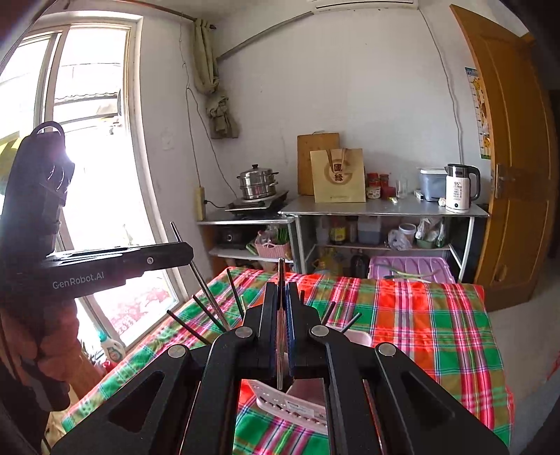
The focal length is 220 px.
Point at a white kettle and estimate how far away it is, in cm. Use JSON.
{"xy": [457, 180], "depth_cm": 75.0}
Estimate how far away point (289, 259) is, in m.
1.300
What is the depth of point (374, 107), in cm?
114.8
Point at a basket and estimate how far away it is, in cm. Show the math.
Location: (269, 250)
Edges: (257, 251), (291, 251)
Apparent span = 291 - 257 = 34 px
Actual span ~ 21.9 cm
Distance = focal length * actual span / apparent span = 220 * 21.9 / 34 = 141.7 cm
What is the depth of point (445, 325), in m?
0.316
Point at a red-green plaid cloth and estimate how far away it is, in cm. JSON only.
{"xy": [440, 324], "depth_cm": 32.4}
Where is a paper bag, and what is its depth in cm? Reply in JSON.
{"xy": [339, 180], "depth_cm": 119.3}
